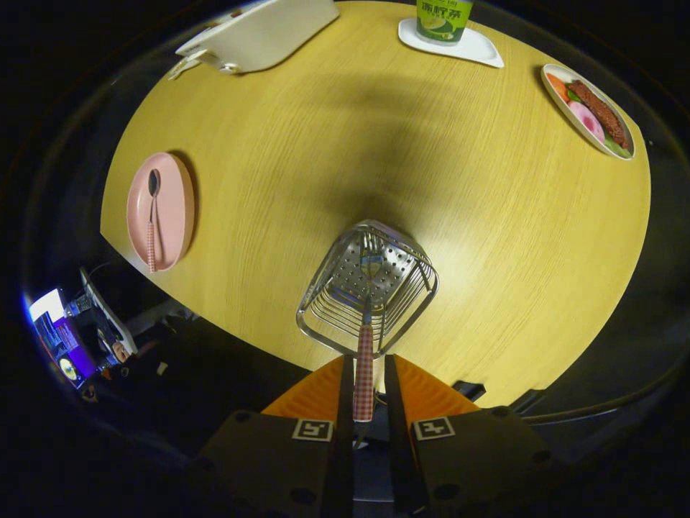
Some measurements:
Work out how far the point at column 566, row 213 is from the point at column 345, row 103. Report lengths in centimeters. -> 30.1 cm
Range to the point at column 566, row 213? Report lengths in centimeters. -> 17.9 cm
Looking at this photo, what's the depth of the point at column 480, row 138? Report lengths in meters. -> 0.191 m
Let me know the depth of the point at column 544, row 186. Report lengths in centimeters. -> 18.2 cm
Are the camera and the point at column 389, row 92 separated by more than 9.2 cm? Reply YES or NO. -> YES
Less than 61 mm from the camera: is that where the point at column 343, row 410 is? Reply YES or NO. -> NO
